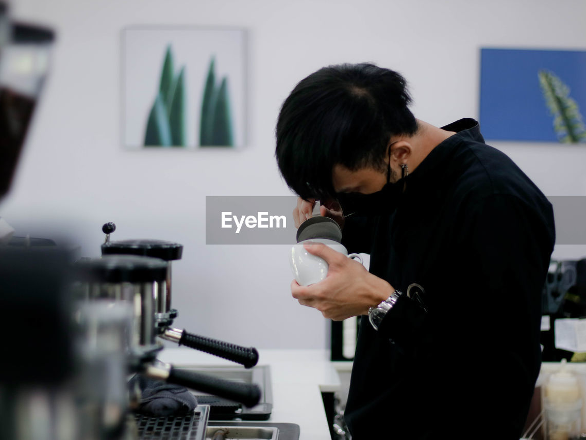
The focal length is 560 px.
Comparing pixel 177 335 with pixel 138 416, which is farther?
pixel 138 416

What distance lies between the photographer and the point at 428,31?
2.34 m

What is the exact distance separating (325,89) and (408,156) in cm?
22

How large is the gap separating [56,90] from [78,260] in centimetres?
14

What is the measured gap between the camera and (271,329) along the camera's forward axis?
240cm

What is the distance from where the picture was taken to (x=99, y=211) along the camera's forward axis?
2.33 meters

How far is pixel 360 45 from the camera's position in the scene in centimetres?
233

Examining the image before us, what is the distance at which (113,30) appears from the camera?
90.3 inches

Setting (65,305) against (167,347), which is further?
(167,347)

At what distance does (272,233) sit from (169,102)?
0.69m

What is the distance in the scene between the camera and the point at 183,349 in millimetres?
2287

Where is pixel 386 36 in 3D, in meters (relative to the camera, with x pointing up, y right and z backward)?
(0.77, 0.39, -2.33)

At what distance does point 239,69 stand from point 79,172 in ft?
2.58

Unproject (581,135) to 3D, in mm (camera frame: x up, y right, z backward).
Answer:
(359, 1232, -2348)

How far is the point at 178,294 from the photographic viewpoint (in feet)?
7.70

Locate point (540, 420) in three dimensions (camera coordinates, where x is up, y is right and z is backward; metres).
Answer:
(-0.75, 0.93, -2.06)

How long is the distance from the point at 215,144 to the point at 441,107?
0.97 m

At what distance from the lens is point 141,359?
2.15ft

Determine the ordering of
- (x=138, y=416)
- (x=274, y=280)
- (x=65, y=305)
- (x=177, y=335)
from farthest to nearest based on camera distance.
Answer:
(x=274, y=280), (x=138, y=416), (x=177, y=335), (x=65, y=305)

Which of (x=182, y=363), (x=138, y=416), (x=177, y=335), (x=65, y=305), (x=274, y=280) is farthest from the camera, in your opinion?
(x=274, y=280)

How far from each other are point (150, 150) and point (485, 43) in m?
1.48

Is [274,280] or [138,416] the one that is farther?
[274,280]

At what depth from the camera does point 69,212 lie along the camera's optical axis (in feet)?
1.55
